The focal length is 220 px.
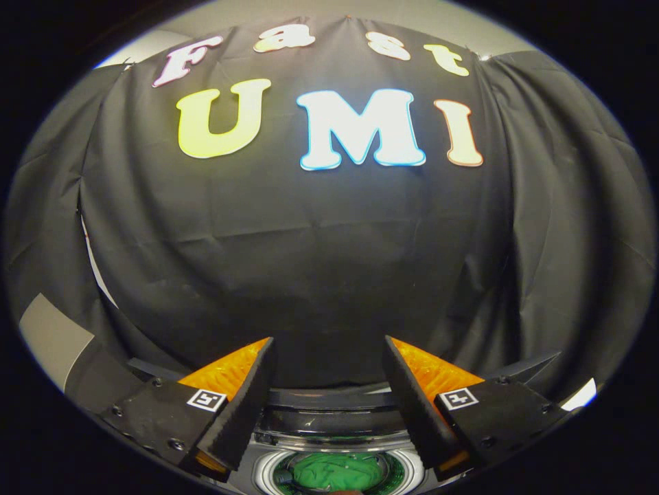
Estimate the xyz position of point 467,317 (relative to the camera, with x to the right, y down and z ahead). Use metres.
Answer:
(0.586, 0.334, 0.784)

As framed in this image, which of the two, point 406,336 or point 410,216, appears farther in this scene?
point 406,336

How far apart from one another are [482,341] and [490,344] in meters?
0.047

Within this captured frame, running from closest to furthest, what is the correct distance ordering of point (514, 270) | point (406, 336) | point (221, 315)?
point (514, 270) → point (221, 315) → point (406, 336)

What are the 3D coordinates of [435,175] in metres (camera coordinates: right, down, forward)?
(0.324, -0.257, 0.607)

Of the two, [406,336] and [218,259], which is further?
[406,336]

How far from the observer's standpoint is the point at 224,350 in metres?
0.729

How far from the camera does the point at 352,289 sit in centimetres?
68.6

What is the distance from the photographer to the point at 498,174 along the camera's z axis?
0.597 meters

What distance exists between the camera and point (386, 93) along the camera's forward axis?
0.517 meters

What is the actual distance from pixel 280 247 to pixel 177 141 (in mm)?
531

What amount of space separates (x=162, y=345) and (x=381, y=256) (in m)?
0.984

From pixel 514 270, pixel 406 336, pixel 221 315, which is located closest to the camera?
pixel 514 270

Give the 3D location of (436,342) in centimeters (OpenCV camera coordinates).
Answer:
(46.0, 45.9, 80.4)

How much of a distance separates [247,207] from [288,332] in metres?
0.484

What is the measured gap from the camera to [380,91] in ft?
1.691

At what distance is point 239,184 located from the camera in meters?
0.589

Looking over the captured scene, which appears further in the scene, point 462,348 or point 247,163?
point 462,348

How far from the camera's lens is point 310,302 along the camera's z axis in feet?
2.256

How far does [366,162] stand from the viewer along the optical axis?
58.9 cm

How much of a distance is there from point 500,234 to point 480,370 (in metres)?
0.622

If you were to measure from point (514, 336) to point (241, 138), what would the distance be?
1.140 meters

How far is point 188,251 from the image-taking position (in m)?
0.617
